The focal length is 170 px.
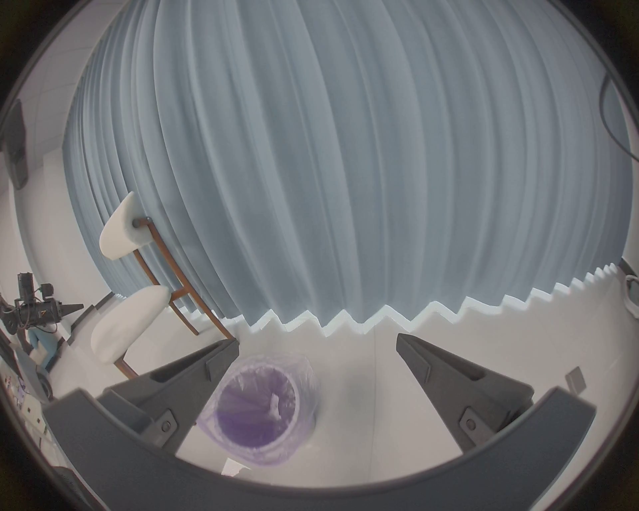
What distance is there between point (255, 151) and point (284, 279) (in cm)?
49.7

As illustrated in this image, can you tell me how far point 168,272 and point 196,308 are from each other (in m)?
0.33

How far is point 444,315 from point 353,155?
69.2cm

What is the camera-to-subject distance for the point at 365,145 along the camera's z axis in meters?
0.41

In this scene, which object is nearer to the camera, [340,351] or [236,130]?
[236,130]

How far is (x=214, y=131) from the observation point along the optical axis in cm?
41.7

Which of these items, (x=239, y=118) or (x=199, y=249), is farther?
(x=199, y=249)

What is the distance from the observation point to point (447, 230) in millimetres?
455

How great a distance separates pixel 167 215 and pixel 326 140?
0.74 metres

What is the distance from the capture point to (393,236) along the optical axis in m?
0.53

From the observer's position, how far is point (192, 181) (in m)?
0.53

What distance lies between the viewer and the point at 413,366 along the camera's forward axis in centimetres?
6.8

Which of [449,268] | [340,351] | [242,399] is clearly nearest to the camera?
[242,399]

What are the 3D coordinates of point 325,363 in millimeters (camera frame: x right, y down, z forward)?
(30, 408, 591)

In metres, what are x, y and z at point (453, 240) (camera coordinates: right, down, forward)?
(0.438, -0.050, 0.467)

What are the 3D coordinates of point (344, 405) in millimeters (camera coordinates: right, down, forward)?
(84, 480, 442)

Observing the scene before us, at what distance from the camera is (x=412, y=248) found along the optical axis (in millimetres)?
496

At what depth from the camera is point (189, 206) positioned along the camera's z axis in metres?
0.54

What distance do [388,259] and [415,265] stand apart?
10.1 cm

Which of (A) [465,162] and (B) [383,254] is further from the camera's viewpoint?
(B) [383,254]

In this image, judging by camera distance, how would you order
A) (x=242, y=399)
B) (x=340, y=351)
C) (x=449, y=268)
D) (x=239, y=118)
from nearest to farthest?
(x=242, y=399), (x=239, y=118), (x=449, y=268), (x=340, y=351)

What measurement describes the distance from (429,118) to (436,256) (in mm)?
407

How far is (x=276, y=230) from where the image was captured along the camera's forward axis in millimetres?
630
